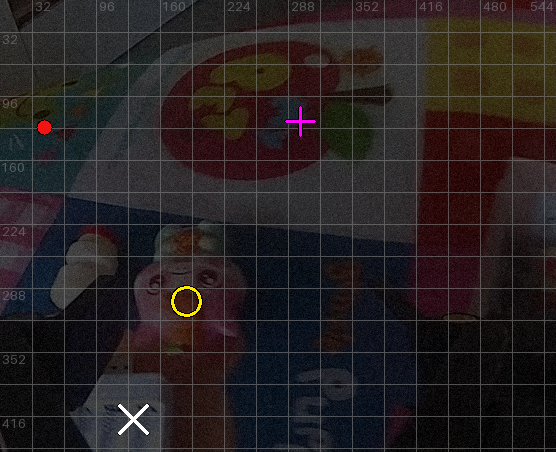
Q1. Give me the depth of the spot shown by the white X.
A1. 24.1 cm

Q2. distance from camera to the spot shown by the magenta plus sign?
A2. 35.9 cm

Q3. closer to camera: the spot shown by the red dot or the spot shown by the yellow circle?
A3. the spot shown by the yellow circle

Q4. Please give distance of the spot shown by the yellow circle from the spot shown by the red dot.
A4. 20.5 cm

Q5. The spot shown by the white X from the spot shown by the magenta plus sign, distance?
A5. 20.0 cm

